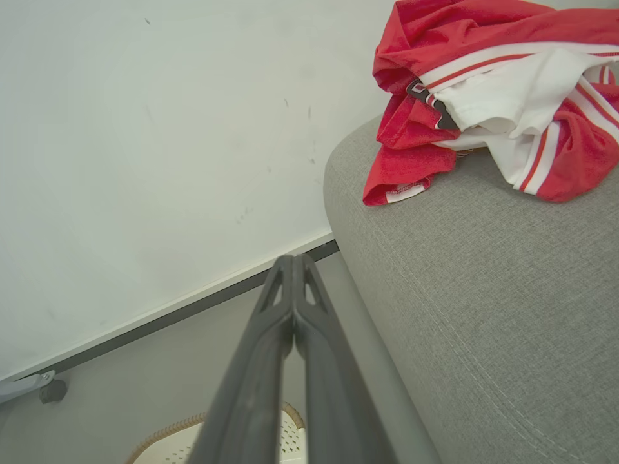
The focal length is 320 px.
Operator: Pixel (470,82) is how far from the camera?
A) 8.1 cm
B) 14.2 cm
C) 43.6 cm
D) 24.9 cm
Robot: D
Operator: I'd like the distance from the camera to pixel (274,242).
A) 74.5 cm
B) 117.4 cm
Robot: A
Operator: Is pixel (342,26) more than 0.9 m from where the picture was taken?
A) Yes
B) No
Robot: B
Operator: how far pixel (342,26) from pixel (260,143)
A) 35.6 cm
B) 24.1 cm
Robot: B
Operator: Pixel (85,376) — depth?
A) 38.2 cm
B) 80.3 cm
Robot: B
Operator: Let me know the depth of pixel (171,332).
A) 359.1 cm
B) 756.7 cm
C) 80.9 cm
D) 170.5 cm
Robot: C
